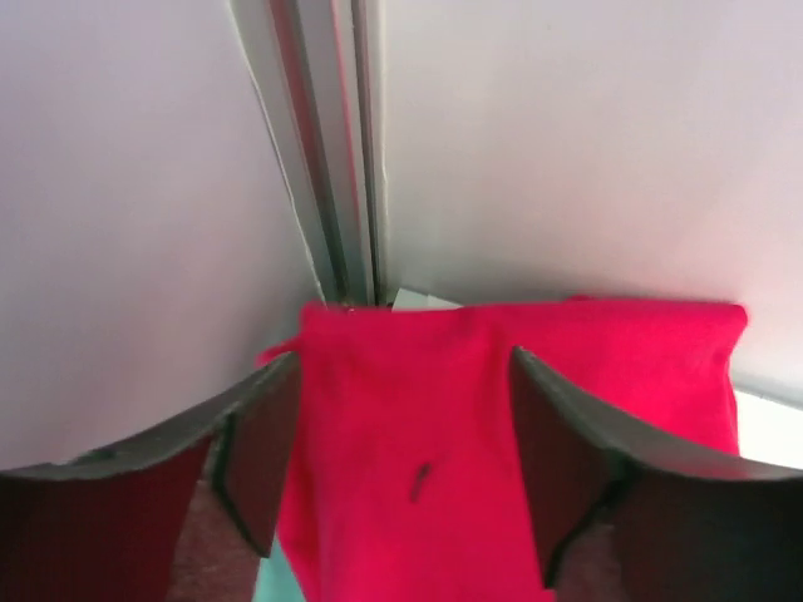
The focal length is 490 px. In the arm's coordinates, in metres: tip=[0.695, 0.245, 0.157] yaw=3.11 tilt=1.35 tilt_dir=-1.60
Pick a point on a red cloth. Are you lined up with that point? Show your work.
Red cloth: at (405, 507)
Going straight down, the gripper lands at: (403, 441)
Gap right in the image ≈ 0.001 m
Gap up in the image ≈ -0.031 m
Image right, in the arm's axes = (cos(yaw), sin(yaw)) = (cos(3.11), sin(3.11)) = (-1.000, 0.032)
Image up, in the arm's axes = (-sin(yaw), cos(yaw)) = (-0.032, -1.000)
Move = gap right × image right + gap up × image up = 0.001 × (-1.000, 0.032) + (-0.031) × (-0.032, -1.000) = (0.000, 0.031) m
Target = tip + move = (0.695, 0.245) + (0.000, 0.031) = (0.695, 0.276) m
Distance to move = √(0.000² + 0.031²) = 0.031 m
Lined up (within 0.02 m)? 0.031 ≥ 0.02, so no
